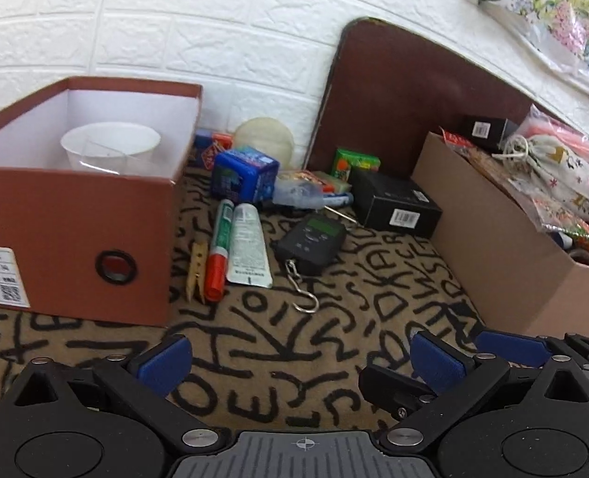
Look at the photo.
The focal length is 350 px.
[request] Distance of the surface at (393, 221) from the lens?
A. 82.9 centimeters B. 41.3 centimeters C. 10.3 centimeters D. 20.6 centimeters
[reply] B.
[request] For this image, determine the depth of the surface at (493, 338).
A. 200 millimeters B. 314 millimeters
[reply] A.
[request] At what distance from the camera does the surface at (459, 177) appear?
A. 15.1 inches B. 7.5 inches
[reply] A.
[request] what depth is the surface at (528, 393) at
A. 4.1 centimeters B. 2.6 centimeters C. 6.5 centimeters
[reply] C.
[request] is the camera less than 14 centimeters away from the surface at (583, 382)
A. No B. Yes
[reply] B.
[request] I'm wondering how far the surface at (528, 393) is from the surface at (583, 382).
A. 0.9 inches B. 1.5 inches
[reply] A.
